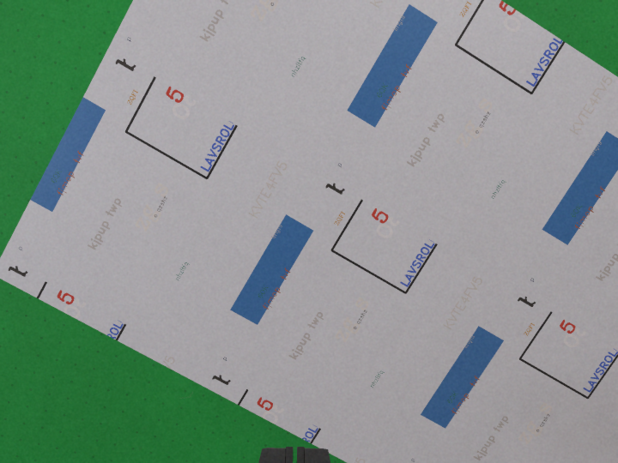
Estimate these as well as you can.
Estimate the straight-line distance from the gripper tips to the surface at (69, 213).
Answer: 144 mm
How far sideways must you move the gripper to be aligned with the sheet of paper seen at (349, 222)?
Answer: right 23 mm
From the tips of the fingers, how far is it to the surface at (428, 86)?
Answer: 154 mm
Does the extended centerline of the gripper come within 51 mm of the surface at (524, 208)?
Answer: no
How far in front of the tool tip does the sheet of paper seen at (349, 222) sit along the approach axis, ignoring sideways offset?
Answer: 90 mm
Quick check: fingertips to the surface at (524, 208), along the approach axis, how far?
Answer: 91 mm
